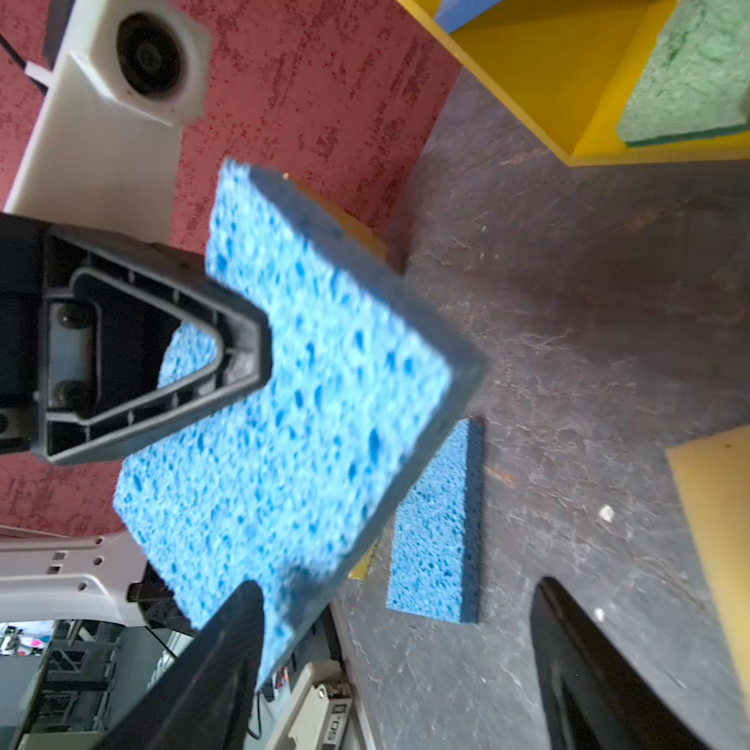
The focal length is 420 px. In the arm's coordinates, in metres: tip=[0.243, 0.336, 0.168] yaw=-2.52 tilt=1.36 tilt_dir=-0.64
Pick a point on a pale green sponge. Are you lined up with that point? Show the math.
Pale green sponge: at (720, 50)
Going straight down, the gripper lands at: (709, 668)
Gap right in the picture ≈ 0.137 m
Gap up in the picture ≈ 0.223 m
Picture right, in the arm's axes = (cos(yaw), sin(yaw)) = (cos(-2.52), sin(-2.52)) = (-0.813, -0.582)
Picture up, in the arm's axes = (-sin(yaw), cos(yaw)) = (0.582, -0.813)
Move = gap right × picture right + gap up × picture up = 0.137 × (-0.813, -0.582) + 0.223 × (0.582, -0.813) = (0.018, -0.261) m
New position = tip + move = (0.243, 0.336) + (0.018, -0.261) = (0.261, 0.075) m
Distance to move = √(0.018² + (-0.261)²) = 0.262 m
Lined up (within 0.02 m)? 0.262 ≥ 0.02, so no
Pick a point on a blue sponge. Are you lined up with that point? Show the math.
Blue sponge: at (267, 493)
Going straight down, the gripper lands at: (709, 668)
Gap right in the picture ≈ -0.004 m
Gap up in the picture ≈ 0.019 m
Picture right, in the arm's axes = (cos(yaw), sin(yaw)) = (cos(-2.52), sin(-2.52)) = (-0.813, -0.582)
Picture up, in the arm's axes = (-sin(yaw), cos(yaw)) = (0.582, -0.813)
Move = gap right × picture right + gap up × picture up = -0.004 × (-0.813, -0.582) + 0.019 × (0.582, -0.813) = (0.014, -0.013) m
New position = tip + move = (0.243, 0.336) + (0.014, -0.013) = (0.257, 0.323) m
Distance to move = √(0.014² + (-0.013)²) = 0.019 m
Lined up (within 0.02 m)? 0.019 < 0.02, so yes
